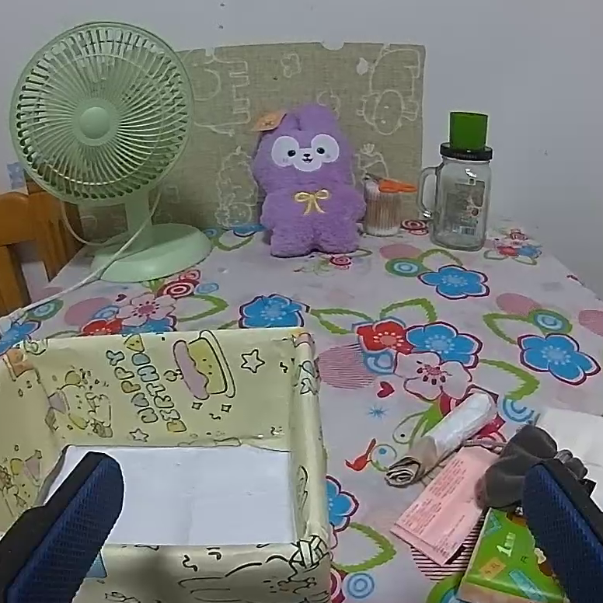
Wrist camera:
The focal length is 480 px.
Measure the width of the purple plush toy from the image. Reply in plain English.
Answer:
12.3 centimeters
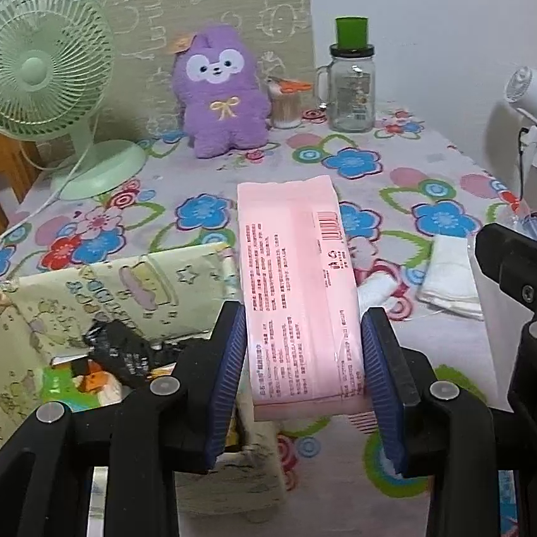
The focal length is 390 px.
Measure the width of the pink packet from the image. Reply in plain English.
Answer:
3.8 centimeters
